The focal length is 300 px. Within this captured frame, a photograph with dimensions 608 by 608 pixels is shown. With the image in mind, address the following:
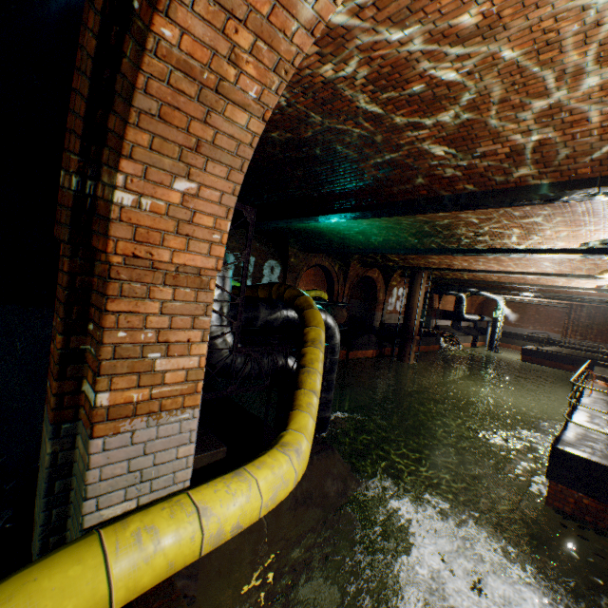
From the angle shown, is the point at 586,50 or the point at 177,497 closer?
the point at 177,497

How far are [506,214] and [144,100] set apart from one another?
7.78 m

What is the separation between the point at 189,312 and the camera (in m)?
2.07

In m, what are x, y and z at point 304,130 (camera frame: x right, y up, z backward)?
(0.01, 2.59, -4.54)

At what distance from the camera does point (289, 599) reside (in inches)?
96.3

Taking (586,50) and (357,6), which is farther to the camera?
(586,50)

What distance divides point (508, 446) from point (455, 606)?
1360 cm

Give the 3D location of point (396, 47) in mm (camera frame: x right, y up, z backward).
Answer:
(842, 2336, -2764)

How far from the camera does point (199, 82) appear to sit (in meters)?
1.57

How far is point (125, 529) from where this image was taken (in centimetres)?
174

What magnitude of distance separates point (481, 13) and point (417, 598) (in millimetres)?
5253

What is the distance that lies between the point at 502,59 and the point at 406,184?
2686 mm

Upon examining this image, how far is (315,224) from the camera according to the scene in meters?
10.8

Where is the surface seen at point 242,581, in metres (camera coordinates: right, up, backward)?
(-0.50, -2.28, -2.50)

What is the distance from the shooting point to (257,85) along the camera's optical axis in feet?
5.60

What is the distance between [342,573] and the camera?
108 inches

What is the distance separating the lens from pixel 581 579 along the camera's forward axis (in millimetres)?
5762

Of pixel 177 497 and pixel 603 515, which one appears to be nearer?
pixel 177 497

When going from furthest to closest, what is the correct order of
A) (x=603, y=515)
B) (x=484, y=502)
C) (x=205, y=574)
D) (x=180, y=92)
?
(x=484, y=502), (x=603, y=515), (x=205, y=574), (x=180, y=92)

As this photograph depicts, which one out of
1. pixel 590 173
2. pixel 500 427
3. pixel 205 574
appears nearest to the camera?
pixel 205 574

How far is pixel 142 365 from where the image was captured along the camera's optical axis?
1.91m

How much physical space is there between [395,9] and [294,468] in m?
3.87

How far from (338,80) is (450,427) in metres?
22.2
